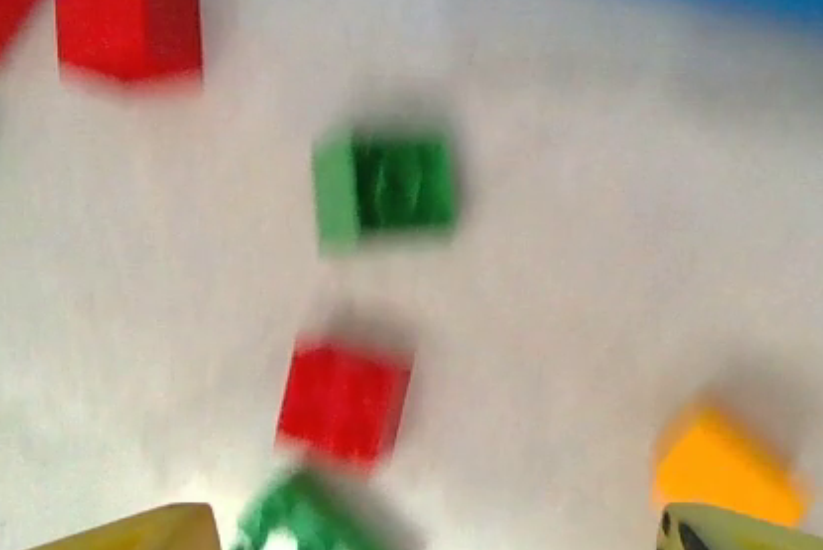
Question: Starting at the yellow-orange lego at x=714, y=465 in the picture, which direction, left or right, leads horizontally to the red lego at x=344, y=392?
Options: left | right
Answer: left

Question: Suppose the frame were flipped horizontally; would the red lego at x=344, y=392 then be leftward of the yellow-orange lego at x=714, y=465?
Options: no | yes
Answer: no

